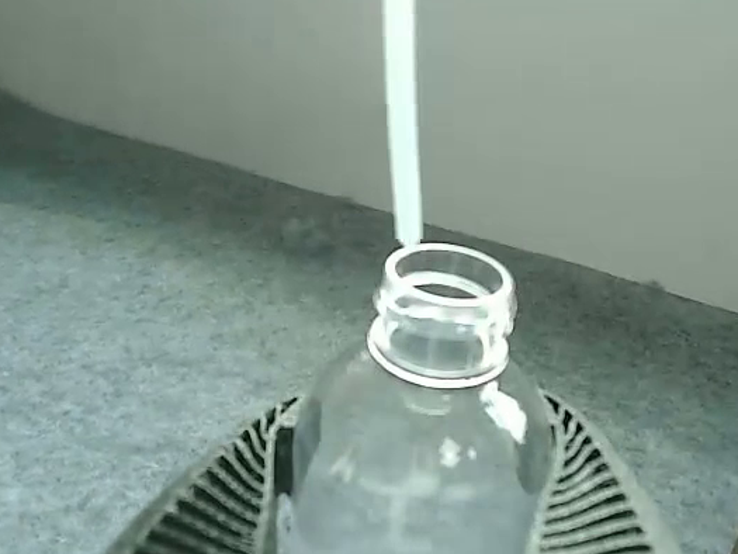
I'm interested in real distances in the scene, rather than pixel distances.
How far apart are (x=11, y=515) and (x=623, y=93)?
0.40 meters

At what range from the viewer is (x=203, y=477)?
0.10m

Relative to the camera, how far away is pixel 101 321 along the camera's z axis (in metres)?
0.36

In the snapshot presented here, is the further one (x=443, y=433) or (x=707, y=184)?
(x=707, y=184)

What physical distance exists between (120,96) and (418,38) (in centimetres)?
30.2

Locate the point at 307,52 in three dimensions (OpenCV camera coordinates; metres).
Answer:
(-0.047, -0.172, 0.491)

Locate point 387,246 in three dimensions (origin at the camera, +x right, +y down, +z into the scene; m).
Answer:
(0.013, -0.022, 0.465)

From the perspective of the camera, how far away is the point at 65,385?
31.7 cm

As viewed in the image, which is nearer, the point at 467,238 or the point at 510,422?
the point at 510,422

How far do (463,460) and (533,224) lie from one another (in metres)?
0.39

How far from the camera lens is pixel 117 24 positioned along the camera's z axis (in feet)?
1.84

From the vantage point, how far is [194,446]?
11.37 inches

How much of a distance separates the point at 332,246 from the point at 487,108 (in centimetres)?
14.7

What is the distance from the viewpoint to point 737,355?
0.38 m

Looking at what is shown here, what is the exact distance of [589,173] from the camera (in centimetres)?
43.3

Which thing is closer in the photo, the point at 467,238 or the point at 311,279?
the point at 311,279

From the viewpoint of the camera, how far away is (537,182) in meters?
0.45
